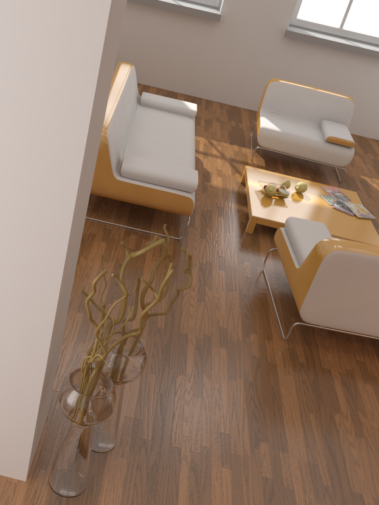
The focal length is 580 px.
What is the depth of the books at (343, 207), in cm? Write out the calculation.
Edge pixels: (333, 205), (354, 214)
Physical span ≈ 18.5 cm
Span in the image = √((354 − 333)² + (214 − 205)²) = 23 px
Depth = focal length × physical span ÷ span in the image = 580 × 18.5 ÷ 23 = 466.5 cm
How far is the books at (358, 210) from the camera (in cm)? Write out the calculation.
Edge pixels: (345, 203), (376, 217)
Physical span ≈ 27.8 cm
Span in the image = √((376 − 345)² + (217 − 203)²) = 34 px
Depth = focal length × physical span ÷ span in the image = 580 × 27.8 ÷ 34 = 474.2 cm
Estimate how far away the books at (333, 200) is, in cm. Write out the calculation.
Edge pixels: (320, 195), (346, 202)
Physical span ≈ 22.0 cm
Span in the image = √((346 − 320)² + (202 − 195)²) = 27 px
Depth = focal length × physical span ÷ span in the image = 580 × 22.0 ÷ 27 = 472.6 cm
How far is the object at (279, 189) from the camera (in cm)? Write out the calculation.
Edge pixels: (259, 185), (290, 184)
Physical span ≈ 24.7 cm
Span in the image = √((290 − 259)² + (185 − 184)²) = 31 px
Depth = focal length × physical span ÷ span in the image = 580 × 24.7 ÷ 31 = 462.1 cm
